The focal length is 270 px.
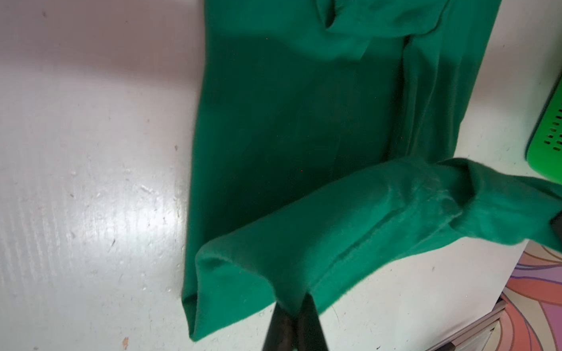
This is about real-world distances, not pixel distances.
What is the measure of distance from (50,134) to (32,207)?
34mm

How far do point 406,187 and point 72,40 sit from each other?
0.153 meters

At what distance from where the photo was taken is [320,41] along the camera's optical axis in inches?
5.63

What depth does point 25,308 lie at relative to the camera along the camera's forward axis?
5.63 inches

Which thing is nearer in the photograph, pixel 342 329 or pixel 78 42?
pixel 78 42

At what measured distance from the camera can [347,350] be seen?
32.3cm

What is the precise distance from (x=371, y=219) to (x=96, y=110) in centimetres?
12.8

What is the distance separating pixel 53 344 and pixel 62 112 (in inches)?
4.86

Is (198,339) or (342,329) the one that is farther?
(342,329)

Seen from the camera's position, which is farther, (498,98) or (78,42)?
(498,98)

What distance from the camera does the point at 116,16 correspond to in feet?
0.359

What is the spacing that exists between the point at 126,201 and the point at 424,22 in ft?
0.658

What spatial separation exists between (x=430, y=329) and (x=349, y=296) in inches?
9.77

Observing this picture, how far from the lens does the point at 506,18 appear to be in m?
0.218

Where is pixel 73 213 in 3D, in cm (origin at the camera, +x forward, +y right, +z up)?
(13.4, -9.9, -1.6)

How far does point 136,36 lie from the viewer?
11.5cm

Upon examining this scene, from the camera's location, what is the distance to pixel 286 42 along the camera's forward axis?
0.137 meters

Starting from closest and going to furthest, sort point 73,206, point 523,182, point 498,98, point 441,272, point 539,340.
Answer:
point 73,206, point 523,182, point 498,98, point 441,272, point 539,340

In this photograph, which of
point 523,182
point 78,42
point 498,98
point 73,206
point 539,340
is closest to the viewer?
point 78,42

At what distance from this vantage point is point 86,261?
0.481 ft

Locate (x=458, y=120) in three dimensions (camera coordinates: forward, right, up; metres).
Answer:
(0.225, 0.156, 0.045)

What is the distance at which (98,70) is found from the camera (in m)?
0.115

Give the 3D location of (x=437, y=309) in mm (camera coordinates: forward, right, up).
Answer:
(410, 241, -191)
